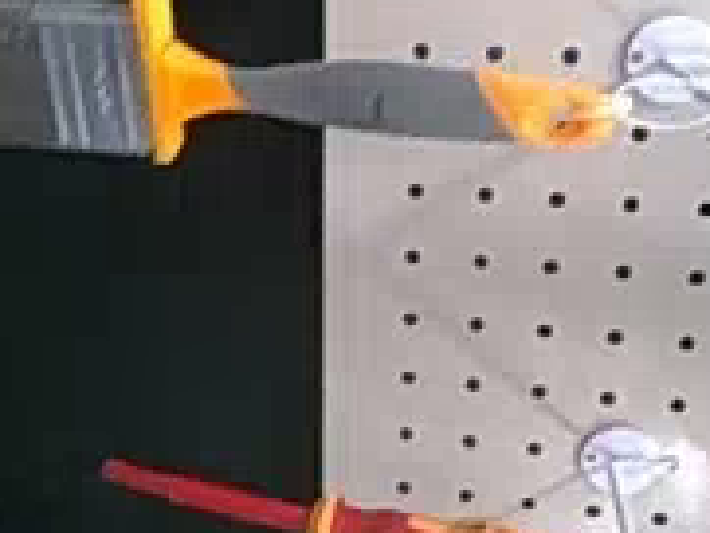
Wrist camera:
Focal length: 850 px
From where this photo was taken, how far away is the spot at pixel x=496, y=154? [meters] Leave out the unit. 0.345
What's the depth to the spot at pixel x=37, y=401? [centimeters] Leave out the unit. 44.6
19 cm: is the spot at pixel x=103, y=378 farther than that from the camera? Yes.
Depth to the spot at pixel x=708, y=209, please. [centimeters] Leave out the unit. 34.0
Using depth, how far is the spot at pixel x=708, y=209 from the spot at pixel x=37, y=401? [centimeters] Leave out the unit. 33.8
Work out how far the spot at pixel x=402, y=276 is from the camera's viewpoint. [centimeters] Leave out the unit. 37.0
